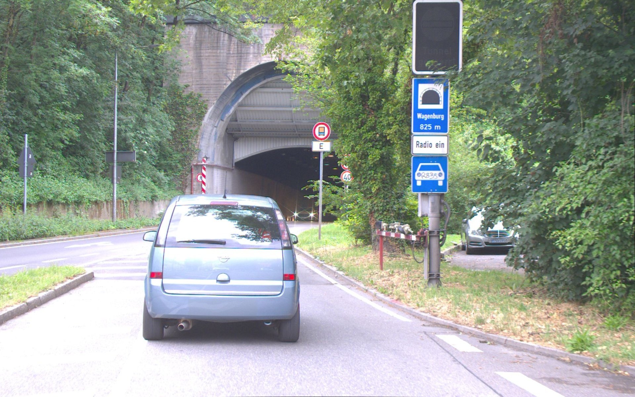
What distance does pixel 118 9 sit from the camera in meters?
51.1

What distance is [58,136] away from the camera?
4931cm

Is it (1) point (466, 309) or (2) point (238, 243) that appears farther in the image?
(1) point (466, 309)

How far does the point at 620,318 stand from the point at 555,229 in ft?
4.54

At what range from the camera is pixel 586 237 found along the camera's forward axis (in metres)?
13.0

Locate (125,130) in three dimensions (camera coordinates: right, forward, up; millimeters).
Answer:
(-8788, 52373, 2955)

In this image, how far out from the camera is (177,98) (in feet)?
204

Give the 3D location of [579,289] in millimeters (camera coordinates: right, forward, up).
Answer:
(3445, 14799, -1230)

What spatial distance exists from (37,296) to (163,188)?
154 feet

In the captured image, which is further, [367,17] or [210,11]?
[210,11]

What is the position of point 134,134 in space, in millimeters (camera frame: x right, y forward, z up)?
(-9207, 57625, 3054)

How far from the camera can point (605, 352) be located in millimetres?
11432

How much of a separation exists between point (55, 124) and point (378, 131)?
24103 millimetres

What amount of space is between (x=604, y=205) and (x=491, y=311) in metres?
2.00

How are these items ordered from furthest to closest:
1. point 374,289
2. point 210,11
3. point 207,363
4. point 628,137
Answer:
point 210,11 → point 374,289 → point 628,137 → point 207,363

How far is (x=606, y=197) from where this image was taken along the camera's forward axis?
1310cm

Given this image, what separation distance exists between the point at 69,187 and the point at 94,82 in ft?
23.5

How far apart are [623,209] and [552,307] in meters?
2.55

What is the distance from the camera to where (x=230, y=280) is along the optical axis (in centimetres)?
1119

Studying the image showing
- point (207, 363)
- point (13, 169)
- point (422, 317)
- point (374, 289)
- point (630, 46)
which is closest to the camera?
point (207, 363)

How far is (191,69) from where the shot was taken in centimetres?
6140

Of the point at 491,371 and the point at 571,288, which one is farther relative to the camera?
the point at 571,288

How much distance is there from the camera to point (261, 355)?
11.3 meters
